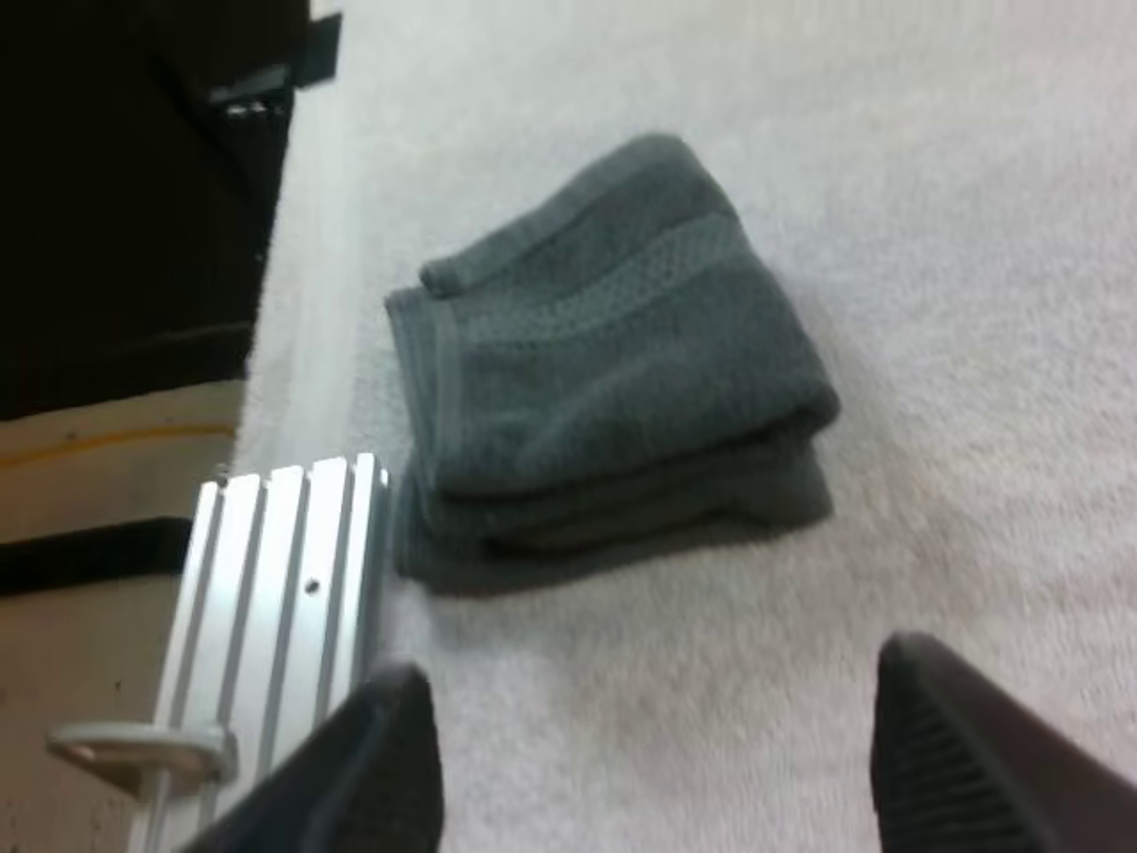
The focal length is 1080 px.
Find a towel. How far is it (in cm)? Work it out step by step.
Pixel: (613, 374)
Opposite edges: (405, 389), (795, 317)
Size in the image = sqrt((795 - 405)^2 + (389 - 317)^2) = 397 px
Physical size: about 15.4 cm
Distance from the camera = focal length * physical size / size in the image = 1080 * 15.4 / 397 = 41.9 cm
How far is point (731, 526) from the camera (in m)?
0.402
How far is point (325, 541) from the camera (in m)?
0.432
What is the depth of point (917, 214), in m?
0.491
